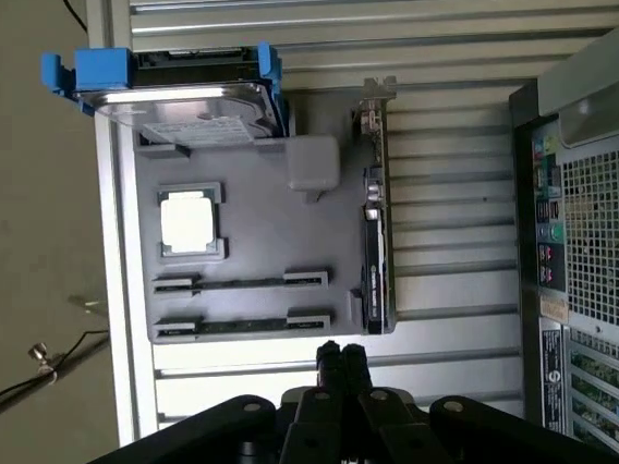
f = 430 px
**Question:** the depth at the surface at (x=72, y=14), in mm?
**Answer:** Approximately 1136 millimeters

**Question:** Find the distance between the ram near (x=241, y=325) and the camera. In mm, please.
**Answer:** Approximately 362 millimeters

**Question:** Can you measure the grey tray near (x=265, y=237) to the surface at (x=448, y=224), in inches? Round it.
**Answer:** Approximately 6 inches

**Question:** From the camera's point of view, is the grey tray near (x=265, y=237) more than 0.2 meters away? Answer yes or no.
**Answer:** Yes

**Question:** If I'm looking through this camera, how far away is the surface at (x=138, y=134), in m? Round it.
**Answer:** Approximately 0.33 meters

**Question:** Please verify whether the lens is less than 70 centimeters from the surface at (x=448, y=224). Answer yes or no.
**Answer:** Yes

